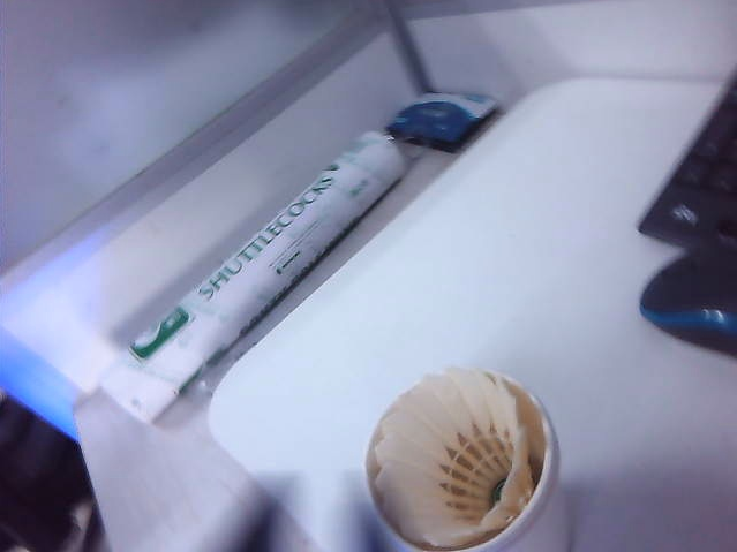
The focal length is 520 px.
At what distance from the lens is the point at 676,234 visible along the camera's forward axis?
0.316 metres

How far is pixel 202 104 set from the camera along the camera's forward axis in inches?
22.74

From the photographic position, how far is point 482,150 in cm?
49.8

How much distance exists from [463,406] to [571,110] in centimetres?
36.7

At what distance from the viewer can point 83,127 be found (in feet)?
1.713

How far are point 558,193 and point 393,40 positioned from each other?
0.375 metres

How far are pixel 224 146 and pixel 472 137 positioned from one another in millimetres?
289

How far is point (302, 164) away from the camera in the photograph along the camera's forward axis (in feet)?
2.141

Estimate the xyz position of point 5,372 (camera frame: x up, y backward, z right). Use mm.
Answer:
(-99, -540, -370)

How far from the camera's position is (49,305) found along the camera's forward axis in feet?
1.777

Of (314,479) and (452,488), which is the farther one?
(314,479)

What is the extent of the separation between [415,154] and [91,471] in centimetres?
49.1

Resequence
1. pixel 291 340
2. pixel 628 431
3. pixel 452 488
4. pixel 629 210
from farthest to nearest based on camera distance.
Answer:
pixel 291 340 → pixel 629 210 → pixel 628 431 → pixel 452 488

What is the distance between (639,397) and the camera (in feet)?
0.895

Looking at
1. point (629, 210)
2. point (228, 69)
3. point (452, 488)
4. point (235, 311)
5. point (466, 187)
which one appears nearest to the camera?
point (452, 488)

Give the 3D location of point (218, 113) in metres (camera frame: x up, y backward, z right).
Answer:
(0.183, -0.592, -0.168)

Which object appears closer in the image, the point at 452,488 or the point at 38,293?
the point at 452,488

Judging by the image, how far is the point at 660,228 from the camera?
325 millimetres

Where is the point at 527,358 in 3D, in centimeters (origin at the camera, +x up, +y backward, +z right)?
(-5.0, -31.7, 9.6)

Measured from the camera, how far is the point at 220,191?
0.605m

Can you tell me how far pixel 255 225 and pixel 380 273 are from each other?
0.850 feet

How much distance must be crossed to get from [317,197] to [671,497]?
424mm

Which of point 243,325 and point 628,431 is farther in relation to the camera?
point 243,325
